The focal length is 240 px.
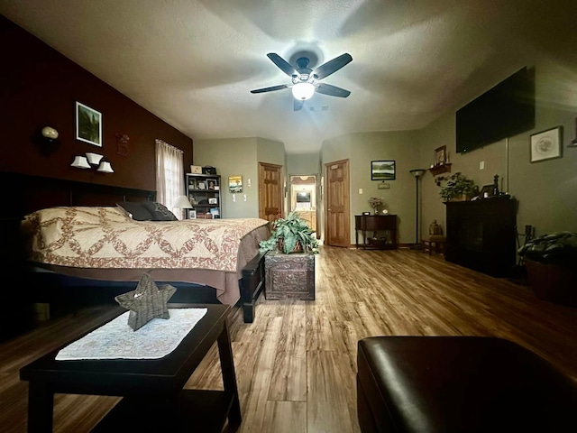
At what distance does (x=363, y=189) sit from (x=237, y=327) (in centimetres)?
442

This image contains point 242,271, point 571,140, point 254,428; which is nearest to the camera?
point 254,428

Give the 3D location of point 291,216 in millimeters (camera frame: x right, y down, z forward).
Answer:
(33, -5, 2512)

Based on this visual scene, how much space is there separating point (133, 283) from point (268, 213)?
4.08 metres

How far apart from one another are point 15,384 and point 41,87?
2.64 m

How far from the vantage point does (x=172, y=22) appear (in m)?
2.15

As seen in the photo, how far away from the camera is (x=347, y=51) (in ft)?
8.46

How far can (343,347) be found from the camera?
5.15ft

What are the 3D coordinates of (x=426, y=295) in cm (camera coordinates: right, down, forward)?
(141, 80, 243)

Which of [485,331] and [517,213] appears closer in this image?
[485,331]

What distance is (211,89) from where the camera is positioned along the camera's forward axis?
3.38 meters

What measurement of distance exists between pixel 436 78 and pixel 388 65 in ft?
2.72

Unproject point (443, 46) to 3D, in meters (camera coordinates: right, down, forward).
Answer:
(1.61, -1.77, 2.49)

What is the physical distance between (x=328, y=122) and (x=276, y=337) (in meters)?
4.22

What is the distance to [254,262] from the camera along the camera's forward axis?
7.14 feet

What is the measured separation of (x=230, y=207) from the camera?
5.77 meters

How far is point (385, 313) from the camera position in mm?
2043

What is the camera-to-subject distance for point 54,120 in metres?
2.50

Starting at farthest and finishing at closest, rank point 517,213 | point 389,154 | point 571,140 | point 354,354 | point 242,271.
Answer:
1. point 389,154
2. point 517,213
3. point 571,140
4. point 242,271
5. point 354,354

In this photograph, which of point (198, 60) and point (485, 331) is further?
point (198, 60)

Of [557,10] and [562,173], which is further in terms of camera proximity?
[562,173]

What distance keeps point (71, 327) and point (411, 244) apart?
5687 mm

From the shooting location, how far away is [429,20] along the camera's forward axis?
2.14 metres
